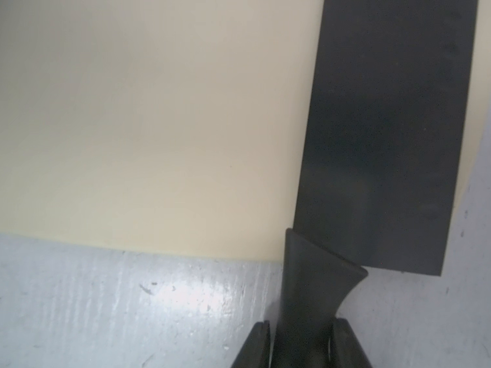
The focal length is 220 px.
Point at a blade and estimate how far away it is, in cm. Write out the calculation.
Position in the image: (382, 152)
Edge pixels: (308, 117), (461, 138)
Size in pixels = sqrt((461 - 308)^2 + (138 - 117)^2) = 154 px
Physical size: about 6.8 cm
Distance = focal length * physical size / size in pixels = 220 * 6.8 / 154 = 9.7 cm
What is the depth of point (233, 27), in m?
0.09
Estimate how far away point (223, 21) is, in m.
0.09
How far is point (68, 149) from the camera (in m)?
0.09
